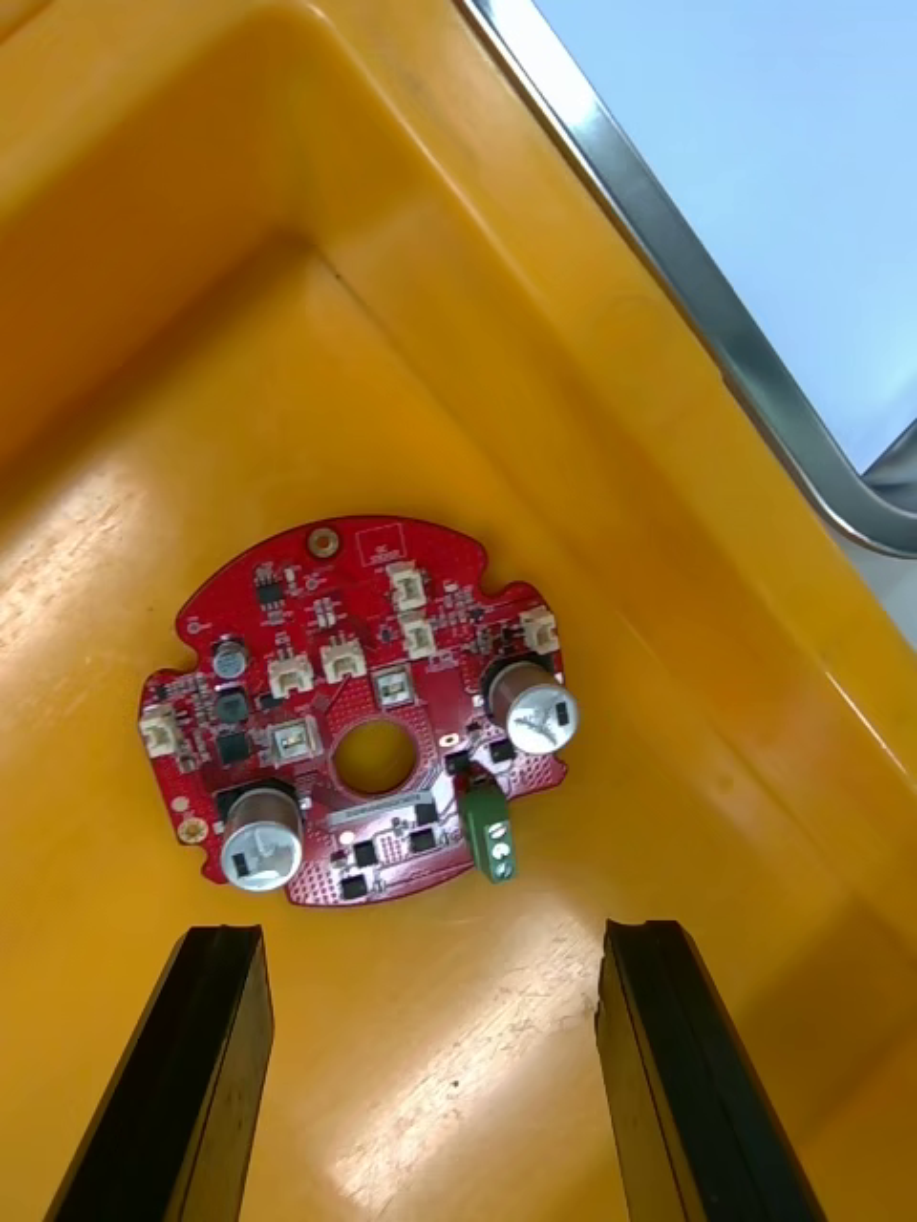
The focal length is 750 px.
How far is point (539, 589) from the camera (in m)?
0.178
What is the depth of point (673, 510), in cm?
12.1
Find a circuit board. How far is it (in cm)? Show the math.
Position in the image: (285, 652)
Opposite edges: (140, 715), (487, 708)
Size in pixels = √((487 - 140)² + (715 - 708)²) = 347 px
True size ≈ 7.3 cm
Depth = focal length × true size / size in pixels = 750 × 7.3 / 347 = 15.8 cm
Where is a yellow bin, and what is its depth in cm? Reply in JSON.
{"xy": [211, 281], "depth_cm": 15.4}
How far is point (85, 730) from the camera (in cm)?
16.1
